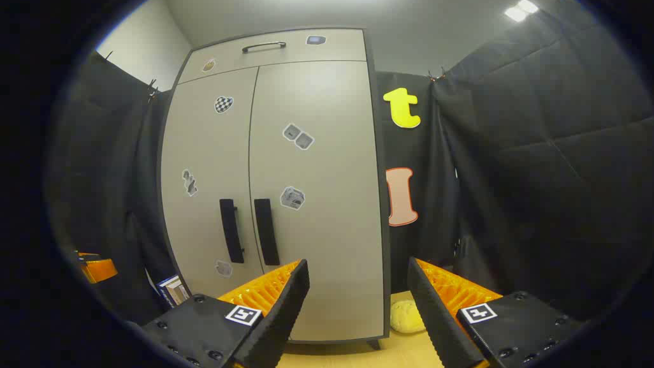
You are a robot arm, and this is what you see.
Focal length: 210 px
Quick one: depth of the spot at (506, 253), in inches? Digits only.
22.8
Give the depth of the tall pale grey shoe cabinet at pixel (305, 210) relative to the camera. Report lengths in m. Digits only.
0.402
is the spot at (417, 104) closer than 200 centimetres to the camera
Yes.
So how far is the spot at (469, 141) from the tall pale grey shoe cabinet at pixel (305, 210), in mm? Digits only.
868
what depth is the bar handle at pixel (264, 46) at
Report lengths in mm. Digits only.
405
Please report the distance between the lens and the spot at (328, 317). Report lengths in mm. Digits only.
414
